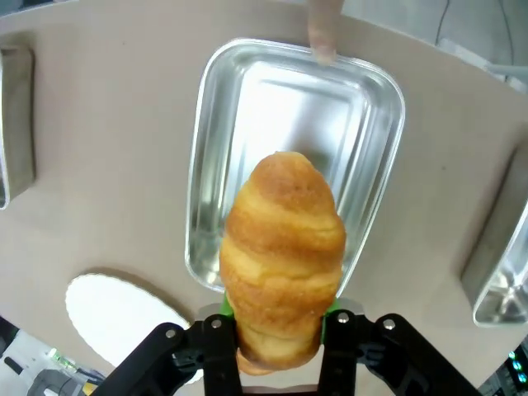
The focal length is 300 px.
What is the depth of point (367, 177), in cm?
20.8
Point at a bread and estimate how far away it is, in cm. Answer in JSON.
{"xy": [283, 243], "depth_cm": 9.7}
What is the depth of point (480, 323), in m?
0.220
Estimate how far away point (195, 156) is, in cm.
19.0
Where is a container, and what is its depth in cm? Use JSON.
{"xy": [268, 101], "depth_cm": 21.9}
